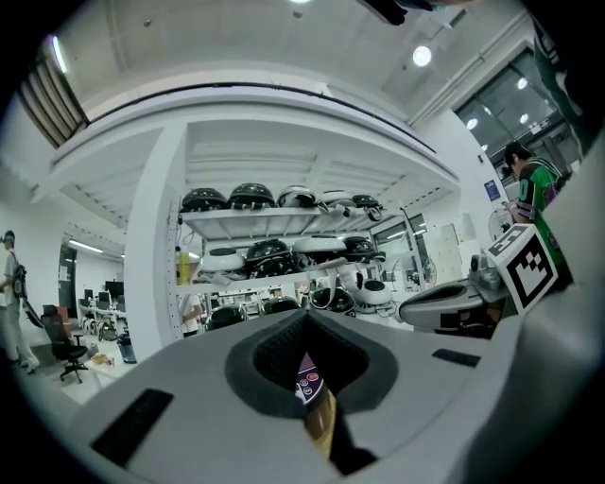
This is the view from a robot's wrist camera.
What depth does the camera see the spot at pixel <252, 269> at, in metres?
0.814m
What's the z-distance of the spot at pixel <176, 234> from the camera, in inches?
25.9in
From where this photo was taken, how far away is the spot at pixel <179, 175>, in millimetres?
748mm
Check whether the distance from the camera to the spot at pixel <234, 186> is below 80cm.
nope
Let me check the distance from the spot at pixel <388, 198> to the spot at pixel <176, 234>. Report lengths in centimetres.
382.0cm
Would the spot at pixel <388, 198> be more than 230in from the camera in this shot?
nope
